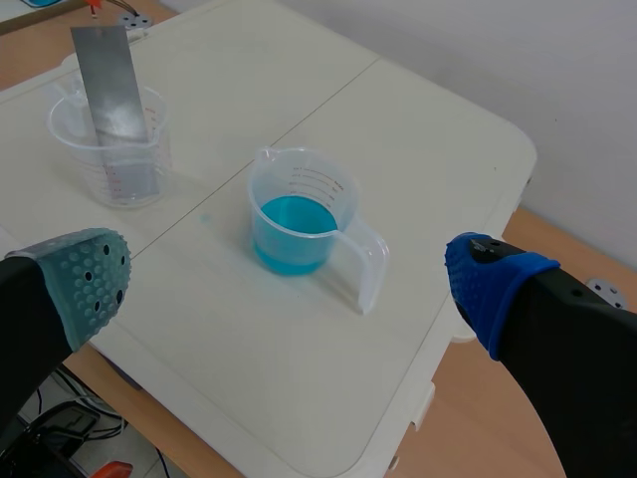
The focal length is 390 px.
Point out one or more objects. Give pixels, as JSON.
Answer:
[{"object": "blue beaker", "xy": [300, 213]}]

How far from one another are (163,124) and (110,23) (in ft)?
2.581

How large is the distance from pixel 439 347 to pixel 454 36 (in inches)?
21.73

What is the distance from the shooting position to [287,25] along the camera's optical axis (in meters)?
0.601

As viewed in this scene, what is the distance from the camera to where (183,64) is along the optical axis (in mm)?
507

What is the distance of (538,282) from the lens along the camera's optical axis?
0.263 ft

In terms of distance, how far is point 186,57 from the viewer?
0.516 m

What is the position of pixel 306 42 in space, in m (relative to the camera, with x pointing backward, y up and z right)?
(-0.583, 0.293, -0.028)

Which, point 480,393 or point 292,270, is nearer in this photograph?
point 292,270

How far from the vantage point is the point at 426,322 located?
356mm

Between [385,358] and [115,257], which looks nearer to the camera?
[115,257]

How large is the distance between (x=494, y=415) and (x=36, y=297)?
1.965 ft

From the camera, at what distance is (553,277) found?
8.1 cm

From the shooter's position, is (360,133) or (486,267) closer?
(486,267)

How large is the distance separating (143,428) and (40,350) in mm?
401

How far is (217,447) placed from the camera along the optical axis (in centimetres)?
27.4

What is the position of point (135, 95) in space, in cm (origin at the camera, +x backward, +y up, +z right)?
(-35.1, 12.9, -17.2)

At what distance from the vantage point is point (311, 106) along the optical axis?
50.2cm
